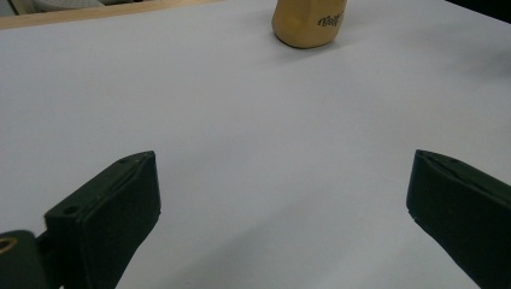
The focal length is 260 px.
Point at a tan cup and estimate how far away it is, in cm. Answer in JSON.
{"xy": [307, 19], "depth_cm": 28.6}
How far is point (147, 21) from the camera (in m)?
0.327
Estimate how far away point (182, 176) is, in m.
0.173
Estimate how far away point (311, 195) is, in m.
0.171
